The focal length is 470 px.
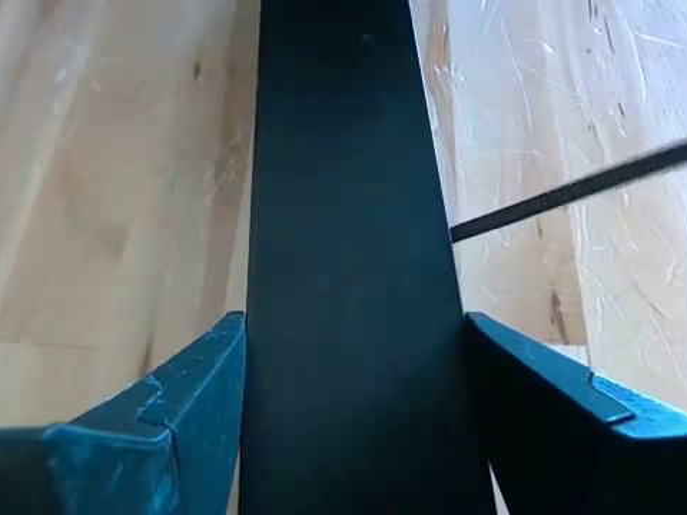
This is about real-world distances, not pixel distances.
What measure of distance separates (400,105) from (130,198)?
0.12 meters

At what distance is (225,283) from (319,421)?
0.10 metres

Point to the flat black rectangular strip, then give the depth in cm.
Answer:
(347, 215), 11.0 cm

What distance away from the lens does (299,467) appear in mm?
85

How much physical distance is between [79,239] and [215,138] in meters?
0.07

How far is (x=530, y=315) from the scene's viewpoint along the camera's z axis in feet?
0.55

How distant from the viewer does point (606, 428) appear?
61mm

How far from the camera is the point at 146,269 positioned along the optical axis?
0.571 feet

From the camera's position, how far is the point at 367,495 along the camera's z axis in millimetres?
84

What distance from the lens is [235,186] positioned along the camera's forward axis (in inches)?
7.44

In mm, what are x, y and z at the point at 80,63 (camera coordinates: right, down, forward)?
(-126, -93, 215)

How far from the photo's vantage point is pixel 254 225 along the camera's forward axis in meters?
0.11

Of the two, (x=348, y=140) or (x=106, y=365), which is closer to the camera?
(x=348, y=140)

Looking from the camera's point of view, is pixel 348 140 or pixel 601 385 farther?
pixel 348 140

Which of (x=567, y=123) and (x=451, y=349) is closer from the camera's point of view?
(x=451, y=349)

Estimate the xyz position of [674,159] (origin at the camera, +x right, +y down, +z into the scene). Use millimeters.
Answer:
(135, -40, 196)

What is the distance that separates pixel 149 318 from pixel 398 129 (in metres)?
0.11

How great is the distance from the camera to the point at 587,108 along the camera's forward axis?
206 mm
